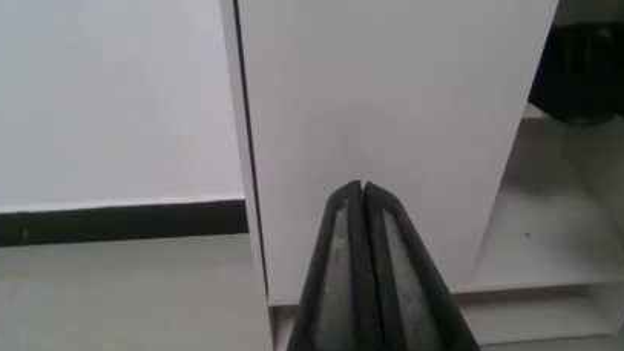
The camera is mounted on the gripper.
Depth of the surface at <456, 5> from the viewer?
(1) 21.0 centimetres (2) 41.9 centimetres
2
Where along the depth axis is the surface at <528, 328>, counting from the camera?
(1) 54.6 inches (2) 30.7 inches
2
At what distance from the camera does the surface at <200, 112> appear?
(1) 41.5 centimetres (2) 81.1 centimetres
2
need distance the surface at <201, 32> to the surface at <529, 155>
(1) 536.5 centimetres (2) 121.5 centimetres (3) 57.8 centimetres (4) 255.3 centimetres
3
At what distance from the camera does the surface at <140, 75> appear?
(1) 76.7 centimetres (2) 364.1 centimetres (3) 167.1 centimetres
1
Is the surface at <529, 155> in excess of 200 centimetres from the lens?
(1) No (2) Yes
1
